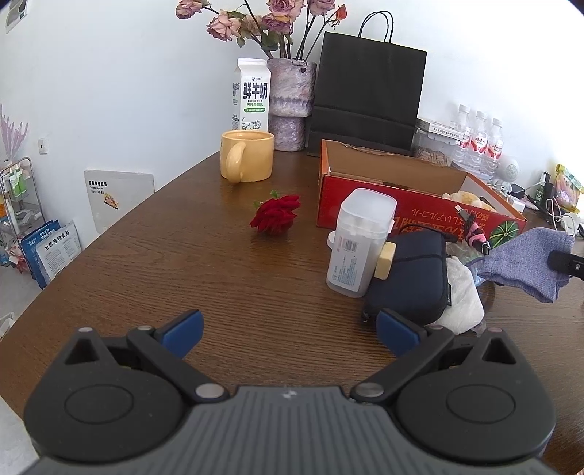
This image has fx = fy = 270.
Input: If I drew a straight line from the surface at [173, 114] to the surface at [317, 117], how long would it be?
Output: 489 millimetres
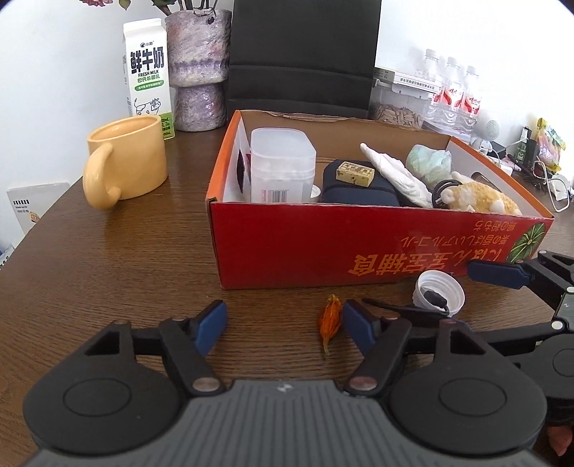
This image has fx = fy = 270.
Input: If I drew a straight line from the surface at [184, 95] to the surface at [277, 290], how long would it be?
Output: 424 millimetres
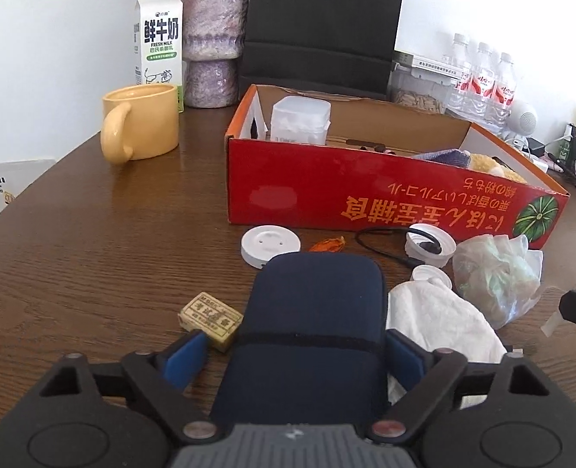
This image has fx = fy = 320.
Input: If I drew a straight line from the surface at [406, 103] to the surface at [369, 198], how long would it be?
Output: 383 millimetres
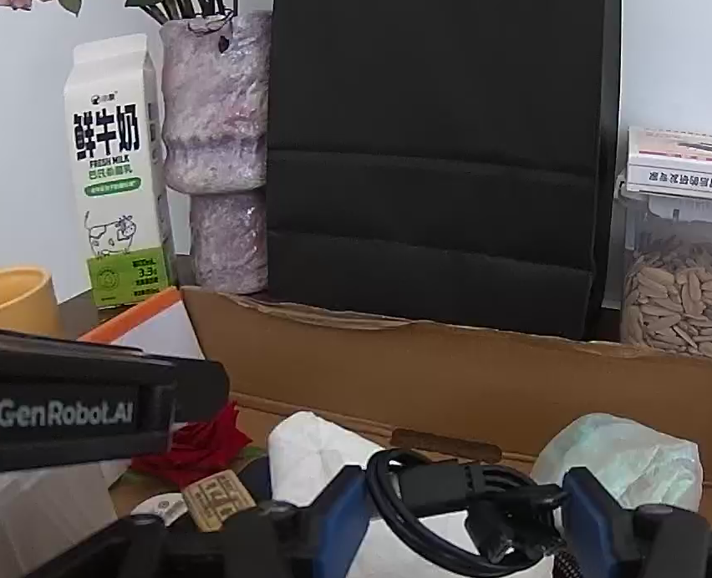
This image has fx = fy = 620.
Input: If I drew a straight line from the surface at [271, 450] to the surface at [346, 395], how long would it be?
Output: 113 millimetres
